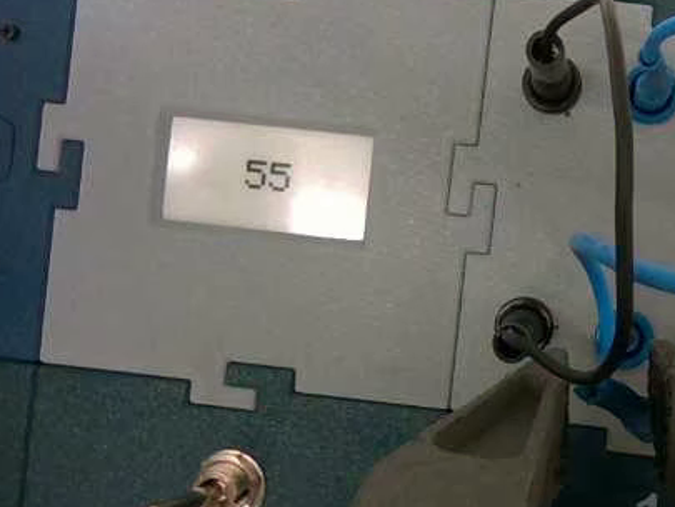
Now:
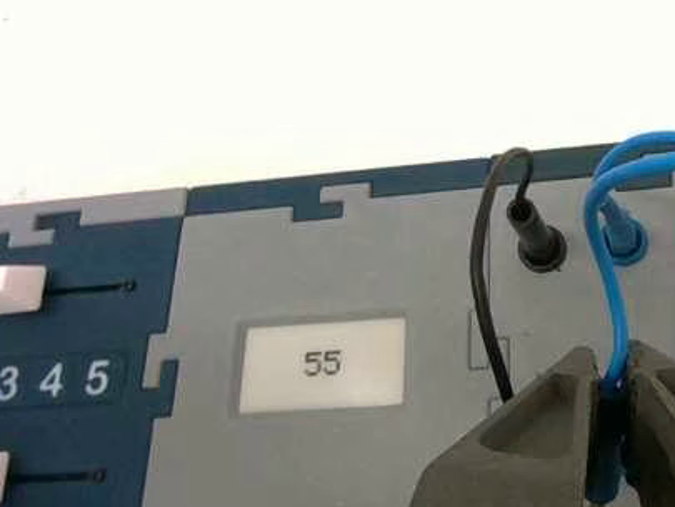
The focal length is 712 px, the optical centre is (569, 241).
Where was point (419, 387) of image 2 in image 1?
[384, 225]
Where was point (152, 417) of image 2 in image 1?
[52, 207]
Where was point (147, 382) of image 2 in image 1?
[43, 163]
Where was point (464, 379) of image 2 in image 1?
[438, 225]
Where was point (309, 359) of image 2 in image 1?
[251, 168]
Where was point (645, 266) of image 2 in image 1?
[670, 128]
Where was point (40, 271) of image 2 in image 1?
out of view
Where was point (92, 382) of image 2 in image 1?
out of view
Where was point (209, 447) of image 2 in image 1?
[125, 254]
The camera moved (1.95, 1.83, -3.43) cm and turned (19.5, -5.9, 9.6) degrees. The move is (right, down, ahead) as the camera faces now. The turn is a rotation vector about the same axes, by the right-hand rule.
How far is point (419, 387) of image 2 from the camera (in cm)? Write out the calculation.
Match in image 1: (384, 225)
Lens distortion: small
With the camera's turn undone = (384, 225) rotated by (-19.5, 5.9, -9.6) degrees = (473, 499)
Parallax in y = 499 - 387 = 112 px
Pixels from centre = 499 - 241 = 258 px
Depth = (focal length × move down - pixels from centre × move ahead) / parallax = (712 × 1.83 - 258 × (-3.43)) / 112 = (1302.96 - (-884.94)) / 112 = 2187.9 / 112 = 19.5 cm
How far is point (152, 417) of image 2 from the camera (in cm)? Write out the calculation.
Match in image 1: (52, 207)
Lens distortion: too large to triangulate
Estimated depth ≈ 20.4 cm
